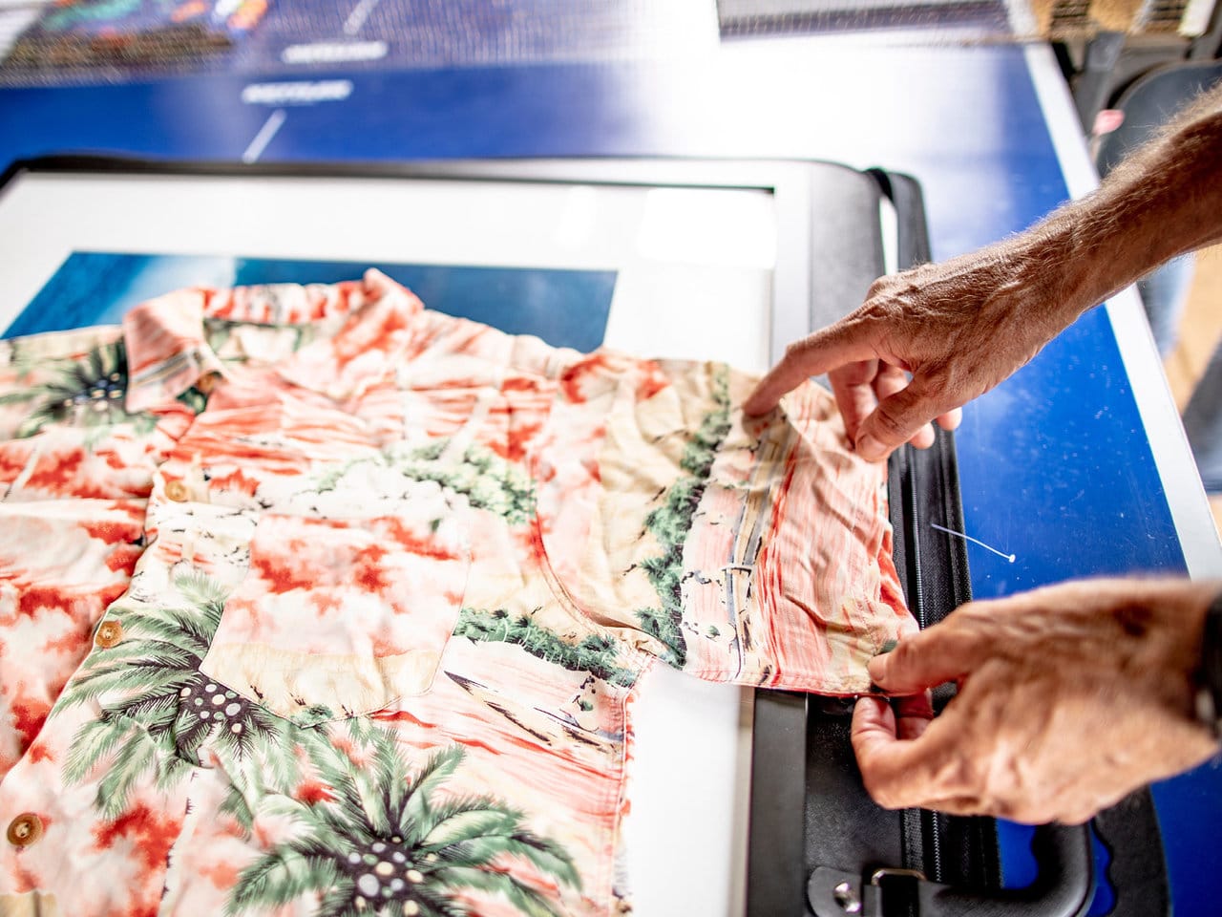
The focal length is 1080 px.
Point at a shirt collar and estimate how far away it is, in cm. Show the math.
Pixel: (314, 366)
Edges: (129, 349), (422, 307)
Span in pixels = sqrt((422 - 129)^2 + (349 - 307)^2) = 296 px
Actual span: about 20.0 cm
Distance = focal length * actual span / span in pixels = 1080 * 20.0 / 296 = 73.0 cm
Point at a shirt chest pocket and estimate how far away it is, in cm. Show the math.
Pixel: (343, 611)
Edges: (213, 677), (465, 545)
Span in pixels = sqrt((465 - 213)^2 + (677 - 545)^2) = 284 px
Actual span: about 15.5 cm
Distance = focal length * actual span / span in pixels = 1080 * 15.5 / 284 = 58.9 cm
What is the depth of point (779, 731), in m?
0.58
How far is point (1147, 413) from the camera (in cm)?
74.0
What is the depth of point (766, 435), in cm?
65.3
